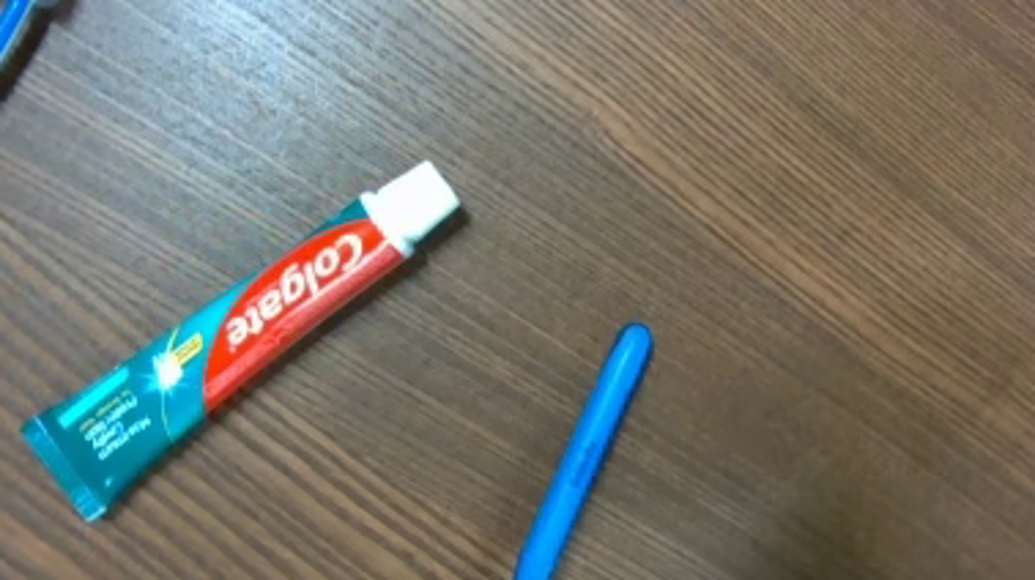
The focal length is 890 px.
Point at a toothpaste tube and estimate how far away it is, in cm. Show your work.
Location: (108, 433)
Edge pixels: (55, 475), (427, 164)
Apparent size = √((427 - 55)² + (475 - 164)²) = 485 px
Real size ≈ 14.1 cm
Distance = focal length · real size / apparent size = 890 · 14.1 / 485 = 25.9 cm
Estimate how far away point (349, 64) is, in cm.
26.2
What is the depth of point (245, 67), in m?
0.26
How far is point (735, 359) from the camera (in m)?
0.28
